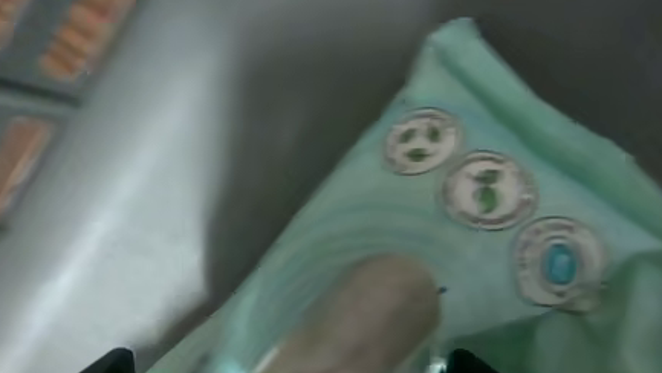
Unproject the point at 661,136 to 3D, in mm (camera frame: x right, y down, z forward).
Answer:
(73, -11, 118)

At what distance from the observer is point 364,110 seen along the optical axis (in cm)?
11.8

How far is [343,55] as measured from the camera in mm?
117

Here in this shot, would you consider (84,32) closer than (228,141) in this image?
Yes

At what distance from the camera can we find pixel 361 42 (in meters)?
0.117

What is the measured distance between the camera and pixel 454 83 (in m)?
0.105

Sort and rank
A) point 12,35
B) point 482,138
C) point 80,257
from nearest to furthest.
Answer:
point 12,35
point 482,138
point 80,257

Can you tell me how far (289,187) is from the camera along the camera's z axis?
120mm

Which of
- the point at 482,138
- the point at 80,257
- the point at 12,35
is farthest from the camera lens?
the point at 80,257

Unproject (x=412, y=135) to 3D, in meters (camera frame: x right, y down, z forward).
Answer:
(0.016, -0.010, 0.103)

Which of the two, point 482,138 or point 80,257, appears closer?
point 482,138

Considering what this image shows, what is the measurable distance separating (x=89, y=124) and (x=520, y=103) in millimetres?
93

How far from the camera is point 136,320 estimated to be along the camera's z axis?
126 mm

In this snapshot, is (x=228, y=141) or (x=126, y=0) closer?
(x=126, y=0)

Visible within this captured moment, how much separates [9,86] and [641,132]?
0.131m

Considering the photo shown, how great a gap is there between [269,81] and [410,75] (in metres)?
0.033

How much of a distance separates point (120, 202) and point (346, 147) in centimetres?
5.8

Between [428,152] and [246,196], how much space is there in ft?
0.149

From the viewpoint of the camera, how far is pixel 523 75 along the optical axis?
117mm

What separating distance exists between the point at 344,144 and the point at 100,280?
72 millimetres

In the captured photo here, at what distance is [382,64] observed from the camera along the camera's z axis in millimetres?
117

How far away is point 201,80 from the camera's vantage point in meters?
0.117

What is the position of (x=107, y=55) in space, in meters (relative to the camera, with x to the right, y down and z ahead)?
(-0.047, -0.028, 0.102)
